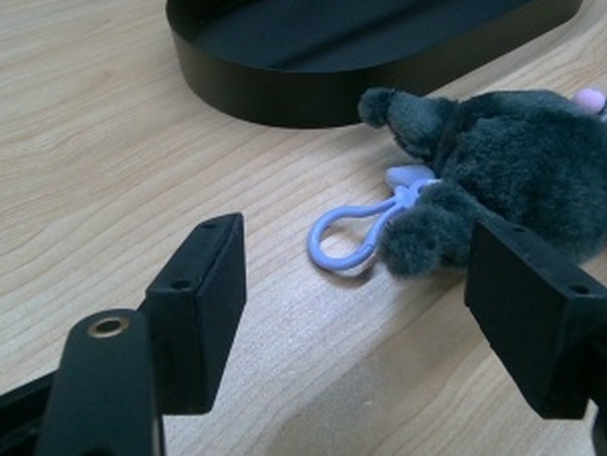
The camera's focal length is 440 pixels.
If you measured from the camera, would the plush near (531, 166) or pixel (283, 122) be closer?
the plush near (531, 166)
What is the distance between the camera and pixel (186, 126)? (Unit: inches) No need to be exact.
8 inches
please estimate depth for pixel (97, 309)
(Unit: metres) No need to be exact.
0.15 metres
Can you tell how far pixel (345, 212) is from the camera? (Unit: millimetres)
170 millimetres
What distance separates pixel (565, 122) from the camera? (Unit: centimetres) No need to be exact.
13 centimetres
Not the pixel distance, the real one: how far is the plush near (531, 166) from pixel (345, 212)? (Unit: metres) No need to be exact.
0.07 metres
